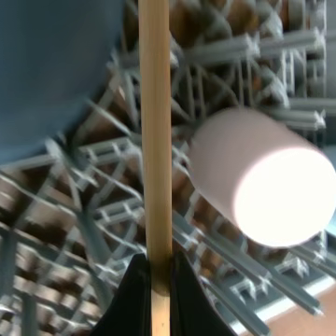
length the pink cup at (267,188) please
Around 0.105 m.
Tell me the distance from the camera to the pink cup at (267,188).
Around 0.151 m.
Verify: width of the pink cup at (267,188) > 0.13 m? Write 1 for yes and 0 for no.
0
